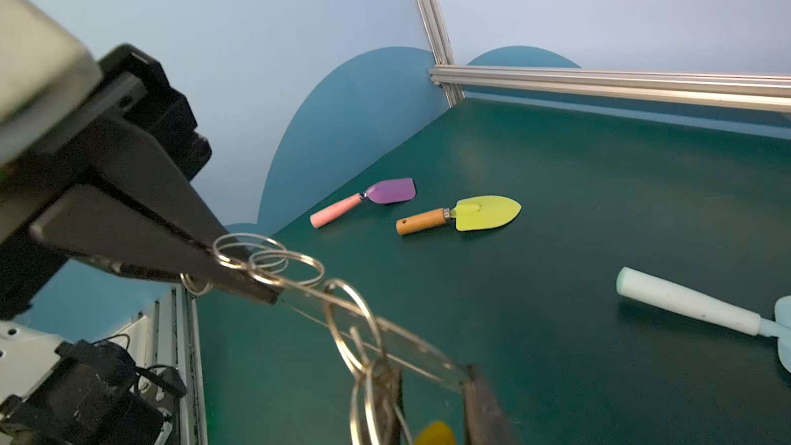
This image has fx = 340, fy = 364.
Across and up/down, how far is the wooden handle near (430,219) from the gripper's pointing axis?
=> right 0.9 centimeters, down 18.6 centimeters
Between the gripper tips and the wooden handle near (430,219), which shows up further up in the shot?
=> the wooden handle near (430,219)
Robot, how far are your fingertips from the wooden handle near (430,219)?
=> 41.9 centimeters
